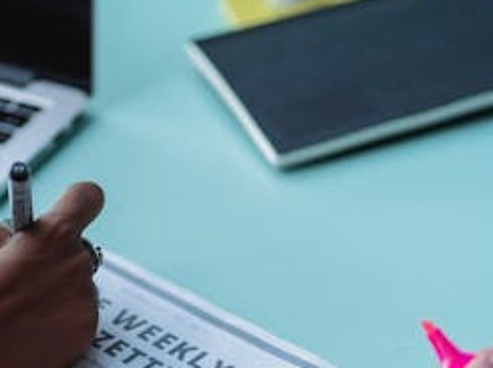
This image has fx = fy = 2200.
the black pen seen at 21,196 observed depth (feet): 4
